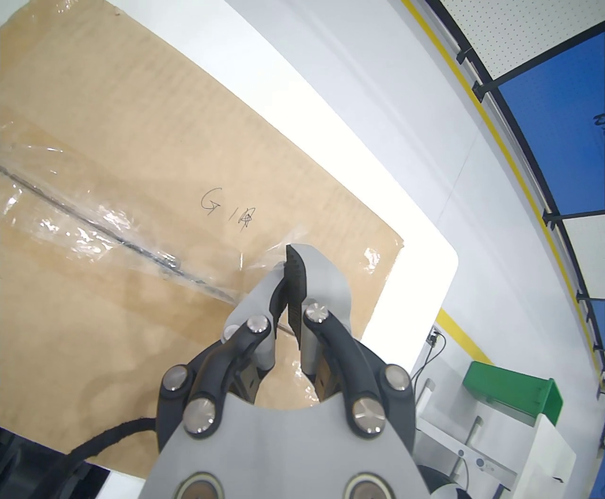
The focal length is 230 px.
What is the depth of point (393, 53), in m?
1.318
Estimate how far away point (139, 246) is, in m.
0.132
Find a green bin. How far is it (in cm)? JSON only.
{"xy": [520, 395], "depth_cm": 118.8}
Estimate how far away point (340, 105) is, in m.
1.150
